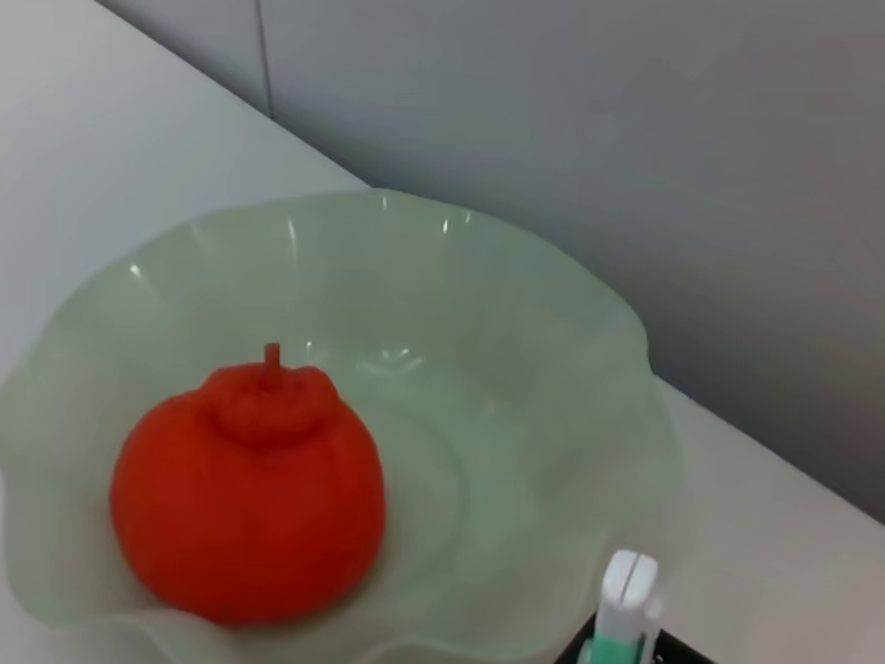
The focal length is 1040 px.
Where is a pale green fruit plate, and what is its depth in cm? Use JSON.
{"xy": [490, 363], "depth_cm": 40.2}
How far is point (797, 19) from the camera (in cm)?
32.2
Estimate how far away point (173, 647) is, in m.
0.28
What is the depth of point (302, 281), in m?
0.41
